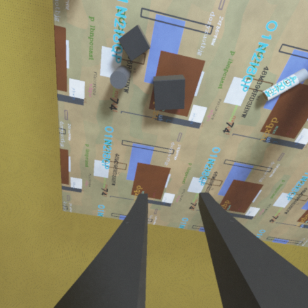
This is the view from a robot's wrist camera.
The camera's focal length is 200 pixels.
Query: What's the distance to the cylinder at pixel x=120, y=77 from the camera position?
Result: It's 29.1cm away.
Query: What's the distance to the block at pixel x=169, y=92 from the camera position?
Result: It's 31.8cm away.
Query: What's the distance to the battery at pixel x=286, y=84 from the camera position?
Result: It's 32.6cm away.
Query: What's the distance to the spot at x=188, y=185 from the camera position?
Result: It's 46.6cm away.
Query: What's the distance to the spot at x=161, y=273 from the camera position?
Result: It's 241.2cm away.
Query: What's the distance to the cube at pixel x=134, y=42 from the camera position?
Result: It's 28.1cm away.
